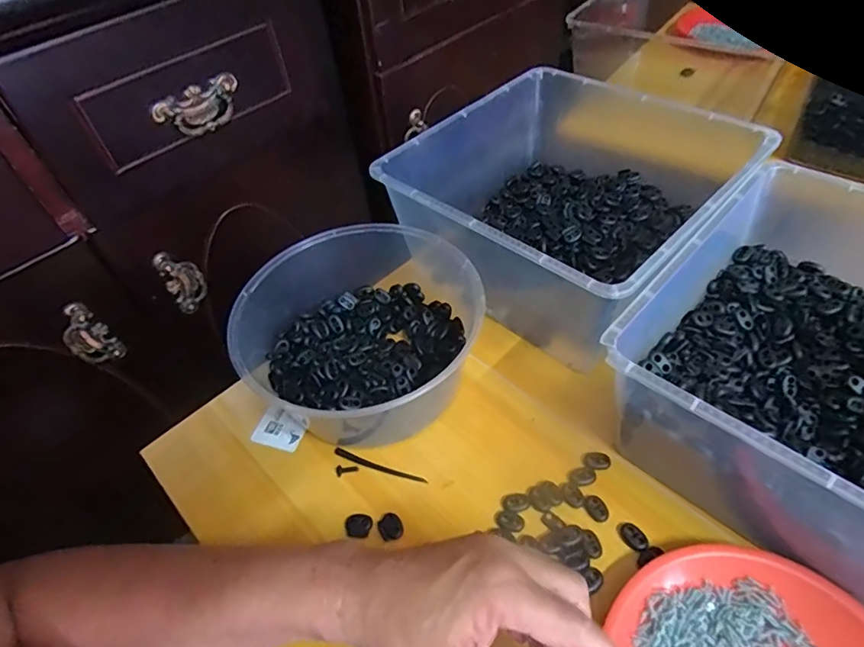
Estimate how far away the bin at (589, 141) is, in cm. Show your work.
Endpoints: (760, 125), (563, 363)
Physical span ≈ 34.1 cm
Span in pixels = √((760 - 563)² + (363 - 125)²) = 309 px
Focal length ≈ 520 px
Depth = focal length · physical span / span in pixels = 520 · 34.1 / 309 = 57.4 cm
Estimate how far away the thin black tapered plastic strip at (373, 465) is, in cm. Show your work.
Endpoints: (334, 450), (427, 483)
Physical span ≈ 8.9 cm
Span in pixels = √((427 - 334)² + (483 - 450)²) = 99 px
Depth = focal length · physical span / span in pixels = 520 · 8.9 / 99 = 46.7 cm
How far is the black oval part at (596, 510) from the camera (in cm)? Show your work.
Endpoints: (585, 496), (607, 520)
Physical span ≈ 2.6 cm
Span in pixels = √((607 - 585)² + (520 - 496)²) = 33 px
Depth = focal length · physical span / span in pixels = 520 · 2.6 / 33 = 41.0 cm
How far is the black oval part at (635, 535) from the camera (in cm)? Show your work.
Endpoints: (620, 523), (645, 549)
Physical span ≈ 2.8 cm
Span in pixels = √((645 - 620)² + (549 - 523)²) = 36 px
Depth = focal length · physical span / span in pixels = 520 · 2.8 / 36 = 40.4 cm
